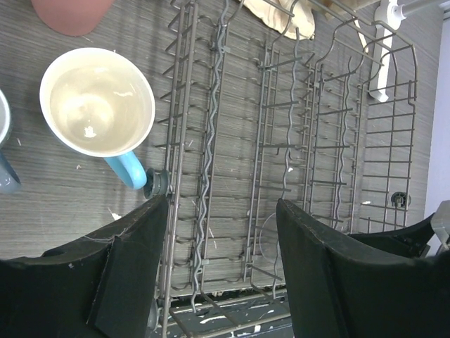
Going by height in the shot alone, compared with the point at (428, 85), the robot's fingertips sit lower.
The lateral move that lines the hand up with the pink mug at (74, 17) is 13 centimetres to the left.
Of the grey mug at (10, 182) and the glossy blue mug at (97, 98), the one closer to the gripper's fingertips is the grey mug.
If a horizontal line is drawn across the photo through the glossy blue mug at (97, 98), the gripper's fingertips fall below it.
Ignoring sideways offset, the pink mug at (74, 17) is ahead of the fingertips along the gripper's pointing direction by 17 centimetres.
